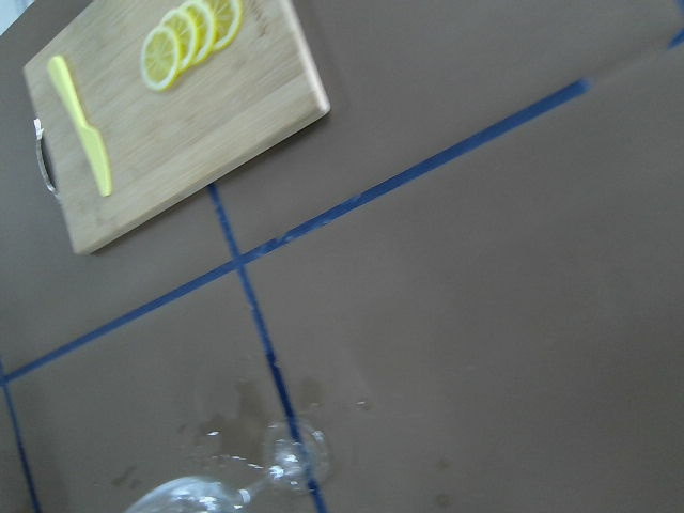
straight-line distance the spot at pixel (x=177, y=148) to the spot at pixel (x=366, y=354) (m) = 0.27
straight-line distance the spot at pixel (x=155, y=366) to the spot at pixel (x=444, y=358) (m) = 0.31
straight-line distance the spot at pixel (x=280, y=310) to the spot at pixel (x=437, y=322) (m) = 0.15
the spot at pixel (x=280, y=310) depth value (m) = 0.46
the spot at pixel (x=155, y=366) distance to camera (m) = 0.52
